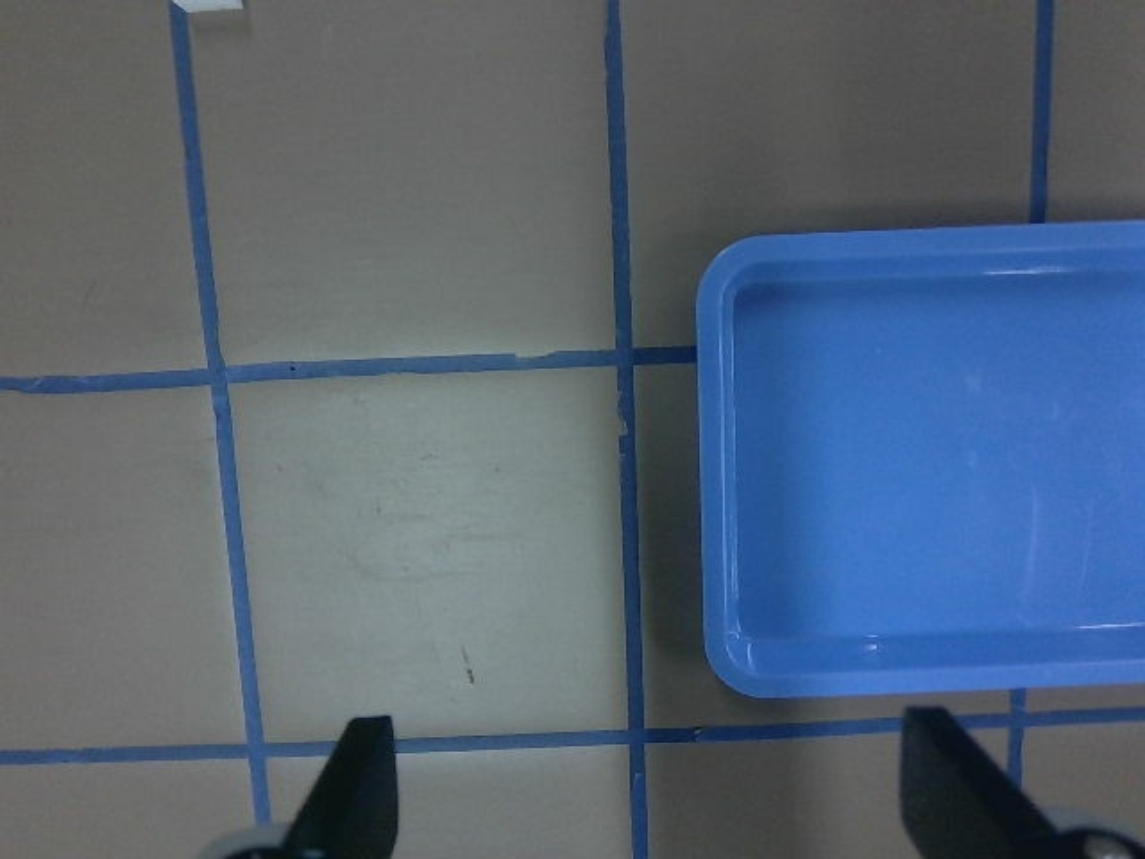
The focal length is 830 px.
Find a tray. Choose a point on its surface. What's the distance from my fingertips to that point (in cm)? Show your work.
Where the fingertips would meet: pixel (641, 729), depth ≈ 16.0 cm
Tray: pixel (924, 394), depth ≈ 49.1 cm
Ahead = object depth - fingertip depth = 49.1 - 16.0 = 33.1 cm
Right of the fingertips ≈ 19.2 cm
Down from the fingertips ≈ -7.8 cm
Total distance = √(ahead² + right² + down²) = √(33.1² + 19.2² + (-7.8)²) = 39.1 cm
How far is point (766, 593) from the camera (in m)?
0.510
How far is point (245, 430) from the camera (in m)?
0.496
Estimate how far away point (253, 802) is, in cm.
53.3
